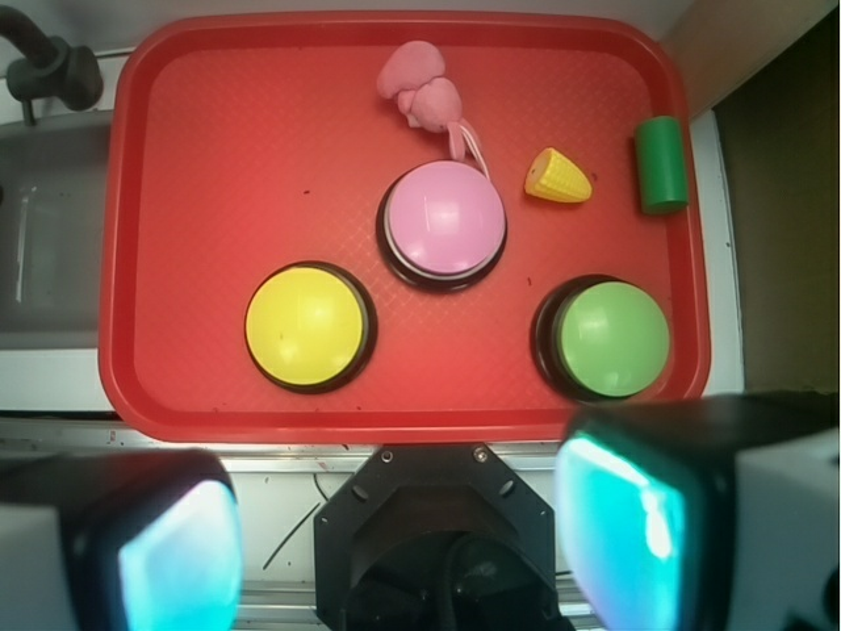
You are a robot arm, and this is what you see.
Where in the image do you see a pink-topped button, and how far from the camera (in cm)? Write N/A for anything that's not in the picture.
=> (444, 224), 25.8 centimeters
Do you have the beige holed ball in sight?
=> No
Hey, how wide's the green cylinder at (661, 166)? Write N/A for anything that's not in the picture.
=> Just about 3.0 centimeters.
